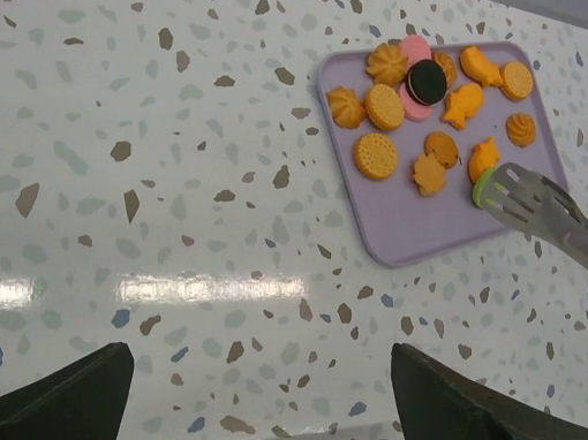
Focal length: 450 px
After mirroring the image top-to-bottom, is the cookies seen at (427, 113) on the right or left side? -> right
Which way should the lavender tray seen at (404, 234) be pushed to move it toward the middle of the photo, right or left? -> left
